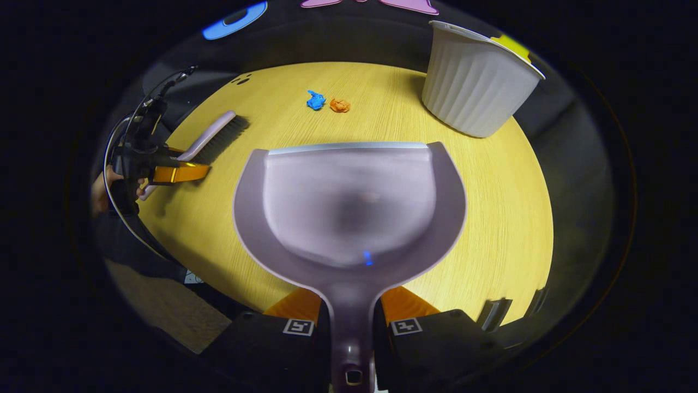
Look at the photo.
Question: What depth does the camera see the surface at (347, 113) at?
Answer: Looks like 28.7 cm.

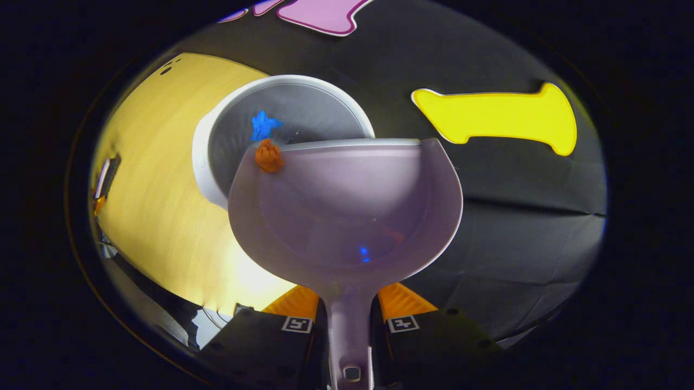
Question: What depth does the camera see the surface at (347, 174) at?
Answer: Looks like 16.7 cm.

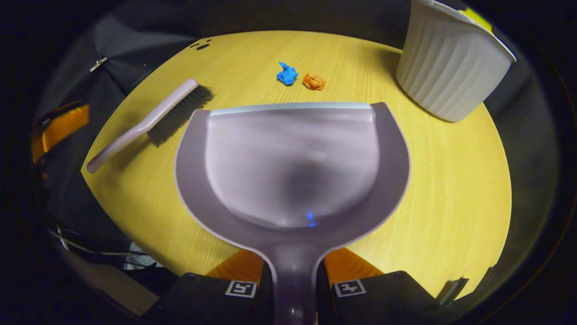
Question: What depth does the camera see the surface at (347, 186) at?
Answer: Looks like 15.5 cm.

